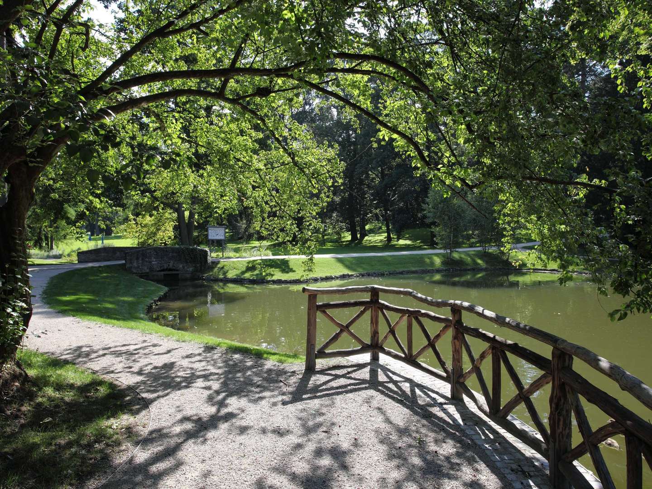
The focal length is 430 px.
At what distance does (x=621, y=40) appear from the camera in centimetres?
618

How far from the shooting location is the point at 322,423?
508 centimetres

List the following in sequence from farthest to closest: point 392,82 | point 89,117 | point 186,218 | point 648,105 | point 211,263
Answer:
1. point 186,218
2. point 211,263
3. point 392,82
4. point 648,105
5. point 89,117

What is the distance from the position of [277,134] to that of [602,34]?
669 centimetres

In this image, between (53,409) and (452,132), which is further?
(452,132)

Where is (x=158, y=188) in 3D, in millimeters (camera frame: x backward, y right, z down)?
(-17484, -6765, -2279)

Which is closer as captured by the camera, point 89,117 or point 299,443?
point 89,117

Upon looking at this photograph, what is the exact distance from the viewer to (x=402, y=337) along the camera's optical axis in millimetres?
11664

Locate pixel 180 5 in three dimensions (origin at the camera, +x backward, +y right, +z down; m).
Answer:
(-8.91, -2.99, -4.92)

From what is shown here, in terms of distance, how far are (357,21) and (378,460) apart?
5.57 meters

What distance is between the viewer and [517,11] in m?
4.61

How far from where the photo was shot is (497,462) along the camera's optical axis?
4.27m

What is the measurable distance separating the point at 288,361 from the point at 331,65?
5279mm

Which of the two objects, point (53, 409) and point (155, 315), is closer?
point (53, 409)

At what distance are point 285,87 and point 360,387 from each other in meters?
5.96

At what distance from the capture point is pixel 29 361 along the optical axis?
6.29 m

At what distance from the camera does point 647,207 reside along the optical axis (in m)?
4.07

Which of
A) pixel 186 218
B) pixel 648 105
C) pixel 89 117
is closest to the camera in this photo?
pixel 89 117

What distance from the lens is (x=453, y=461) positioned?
4242 millimetres

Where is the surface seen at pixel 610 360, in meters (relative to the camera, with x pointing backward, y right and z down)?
(-9.93, 6.52, 2.66)

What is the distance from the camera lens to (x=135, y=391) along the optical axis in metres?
5.95

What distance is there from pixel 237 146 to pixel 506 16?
7556 millimetres

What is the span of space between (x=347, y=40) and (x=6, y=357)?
5390mm
